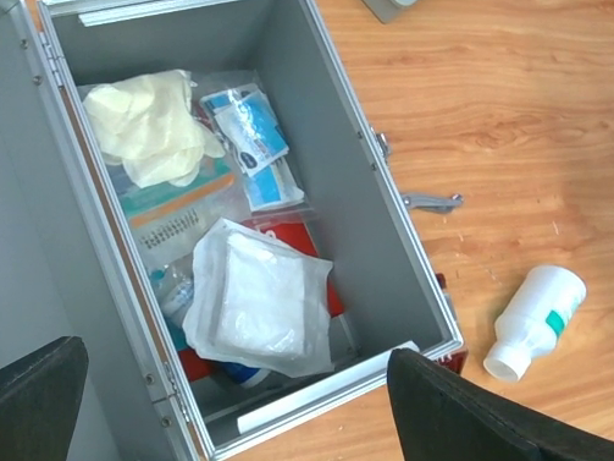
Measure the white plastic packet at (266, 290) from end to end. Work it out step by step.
Physical size ≈ 8.8 cm
Endpoints: (251, 366), (277, 239)
Apparent size = √((277 − 251)² + (366 − 239)²) = 130 px
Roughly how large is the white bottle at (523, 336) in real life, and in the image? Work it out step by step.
Physical size ≈ 10.6 cm
Endpoints: (496, 377), (569, 270)
Apparent size = √((569 − 496)² + (377 − 270)²) = 130 px
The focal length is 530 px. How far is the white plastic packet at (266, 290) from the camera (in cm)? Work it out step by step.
Distance = focal length × physical size ÷ apparent size = 530 × 8.8 ÷ 130 = 35.9 cm
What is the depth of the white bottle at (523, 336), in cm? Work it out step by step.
Distance = focal length × physical size ÷ apparent size = 530 × 10.6 ÷ 130 = 43.2 cm
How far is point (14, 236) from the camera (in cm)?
25.0
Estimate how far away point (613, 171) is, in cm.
51.5
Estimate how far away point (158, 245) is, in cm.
32.9
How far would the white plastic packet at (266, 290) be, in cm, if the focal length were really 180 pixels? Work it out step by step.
Distance = focal length × physical size ÷ apparent size = 180 × 8.8 ÷ 130 = 12.2 cm
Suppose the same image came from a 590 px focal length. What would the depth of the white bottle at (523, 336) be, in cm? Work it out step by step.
Distance = focal length × physical size ÷ apparent size = 590 × 10.6 ÷ 130 = 48.1 cm
